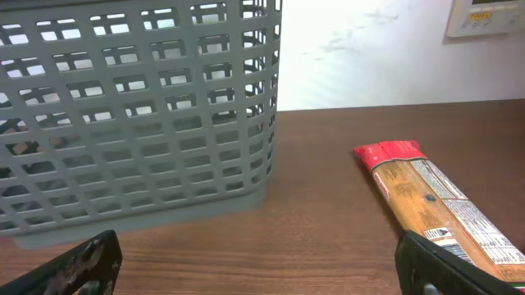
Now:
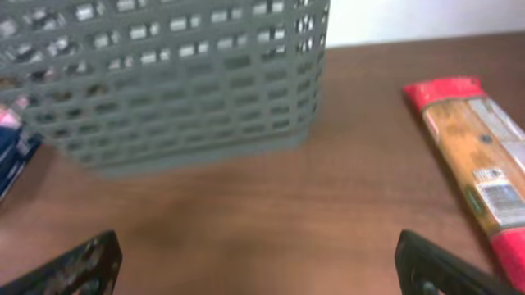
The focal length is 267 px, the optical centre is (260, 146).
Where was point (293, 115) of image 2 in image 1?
[246, 177]
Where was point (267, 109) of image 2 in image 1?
[220, 170]
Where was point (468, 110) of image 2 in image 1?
[412, 170]
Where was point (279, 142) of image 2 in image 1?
[233, 204]
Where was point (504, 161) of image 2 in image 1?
[449, 220]
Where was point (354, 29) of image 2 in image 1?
[308, 96]
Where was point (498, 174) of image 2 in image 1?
[445, 233]
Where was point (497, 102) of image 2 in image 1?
[435, 164]
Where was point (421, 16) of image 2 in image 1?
[364, 87]
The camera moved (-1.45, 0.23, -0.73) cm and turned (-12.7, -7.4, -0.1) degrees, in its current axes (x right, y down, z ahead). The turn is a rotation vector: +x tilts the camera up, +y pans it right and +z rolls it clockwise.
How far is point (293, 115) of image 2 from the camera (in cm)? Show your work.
In image 1: (246, 177)
Lens distortion: small
With the camera's turn undone = (246, 177) rotated by (12.7, 7.4, 0.1) degrees = (281, 117)
Disparity in x = 281 - 293 = -12 px
Pixels from centre = 281 - 260 = 21 px
Depth = (focal length × move right - pixels from centre × move ahead) / disparity = (267 × (-1.45) - 21 × (-0.73)) / (-12) = (-387.15 - (-15.33)) / (-12) = -371.82 / (-12) = 31.0 cm
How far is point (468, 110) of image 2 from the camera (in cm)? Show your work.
In image 1: (412, 170)
Lens distortion: small
With the camera's turn undone = (412, 170) rotated by (12.7, 7.4, 0.1) degrees = (463, 110)
Disparity in x = 463 - 468 = -5 px, too small to triangulate
Estimated depth ≈ 32.2 cm
